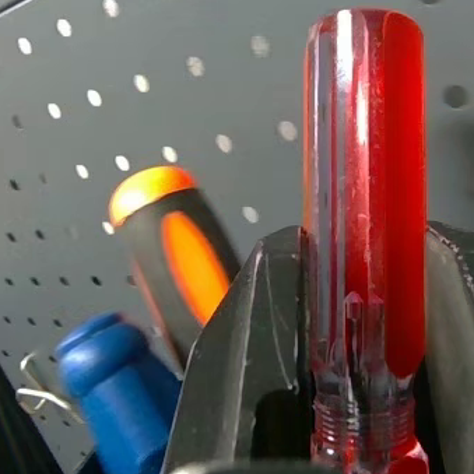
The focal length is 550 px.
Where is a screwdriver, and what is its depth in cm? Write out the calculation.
Position in the image: (185, 266)
Edge pixels: (138, 281), (226, 237)
Apparent span = sqrt((226 - 138)^2 + (281 - 237)^2) = 98 px
Actual span: about 2.3 cm
Distance = focal length * actual span / apparent span = 550 * 2.3 / 98 = 12.9 cm
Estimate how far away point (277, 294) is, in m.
0.073
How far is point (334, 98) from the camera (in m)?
0.082
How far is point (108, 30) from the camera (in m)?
0.183
